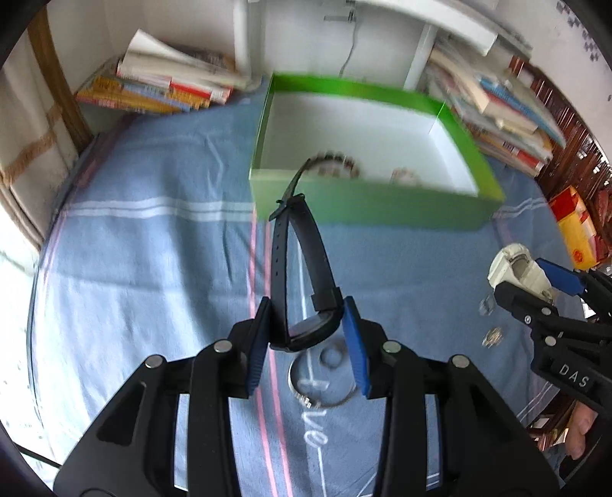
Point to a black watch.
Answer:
[306,264]

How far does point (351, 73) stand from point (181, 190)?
1.474ft

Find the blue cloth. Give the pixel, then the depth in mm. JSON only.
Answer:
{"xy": [153, 268], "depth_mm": 205}

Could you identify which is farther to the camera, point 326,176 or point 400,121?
point 400,121

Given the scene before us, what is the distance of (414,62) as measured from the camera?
0.334m

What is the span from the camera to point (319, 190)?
193mm

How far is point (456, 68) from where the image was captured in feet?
0.835

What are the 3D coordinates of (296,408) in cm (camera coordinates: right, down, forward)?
(-0.8, 13.9, 16.3)

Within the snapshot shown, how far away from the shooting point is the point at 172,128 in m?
0.302

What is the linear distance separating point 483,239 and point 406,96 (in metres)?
0.240

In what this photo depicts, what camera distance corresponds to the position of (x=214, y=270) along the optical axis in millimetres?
212

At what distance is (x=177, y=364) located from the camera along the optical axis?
68mm

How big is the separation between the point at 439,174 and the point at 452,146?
0.175 feet

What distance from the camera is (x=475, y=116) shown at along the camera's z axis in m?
0.270

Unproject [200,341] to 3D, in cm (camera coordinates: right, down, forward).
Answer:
(-9.3, 8.6, 17.9)

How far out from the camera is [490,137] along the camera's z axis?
0.321 m

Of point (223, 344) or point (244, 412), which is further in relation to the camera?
point (244, 412)

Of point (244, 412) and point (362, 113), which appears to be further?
point (362, 113)

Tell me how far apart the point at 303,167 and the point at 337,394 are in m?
0.234
